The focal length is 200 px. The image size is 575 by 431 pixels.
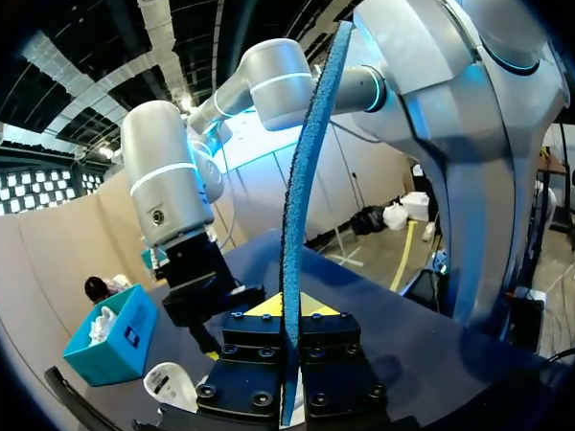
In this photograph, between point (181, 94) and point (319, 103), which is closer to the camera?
point (319, 103)

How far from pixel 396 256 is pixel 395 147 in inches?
57.64

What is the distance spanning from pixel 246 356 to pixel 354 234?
247.3 centimetres

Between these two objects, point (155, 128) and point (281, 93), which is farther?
point (281, 93)

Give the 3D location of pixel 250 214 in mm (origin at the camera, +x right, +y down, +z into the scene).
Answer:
(-407, -16, 2214)

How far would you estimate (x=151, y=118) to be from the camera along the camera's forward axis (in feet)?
0.620

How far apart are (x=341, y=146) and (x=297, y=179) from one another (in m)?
2.456

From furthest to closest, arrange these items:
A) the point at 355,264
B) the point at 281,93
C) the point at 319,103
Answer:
the point at 355,264, the point at 281,93, the point at 319,103

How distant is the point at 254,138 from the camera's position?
1597 mm

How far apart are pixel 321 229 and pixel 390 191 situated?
3.696 ft

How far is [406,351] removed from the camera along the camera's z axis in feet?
0.732

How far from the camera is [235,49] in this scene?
3540 mm

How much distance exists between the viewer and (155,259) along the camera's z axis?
0.767 feet

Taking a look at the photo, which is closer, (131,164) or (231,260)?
(131,164)

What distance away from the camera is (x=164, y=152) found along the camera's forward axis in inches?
7.67

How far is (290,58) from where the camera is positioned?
27.8cm

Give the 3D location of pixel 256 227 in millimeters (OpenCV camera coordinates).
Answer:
(-349, 134, 2254)

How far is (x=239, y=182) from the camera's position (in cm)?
212.3

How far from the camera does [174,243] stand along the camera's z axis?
20.6 centimetres

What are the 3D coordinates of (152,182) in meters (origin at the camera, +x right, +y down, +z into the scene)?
(-0.149, -0.037, 0.186)

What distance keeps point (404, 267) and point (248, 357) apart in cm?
172.9

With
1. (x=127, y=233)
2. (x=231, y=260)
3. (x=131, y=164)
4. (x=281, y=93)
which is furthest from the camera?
(x=127, y=233)

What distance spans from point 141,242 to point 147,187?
2562 millimetres
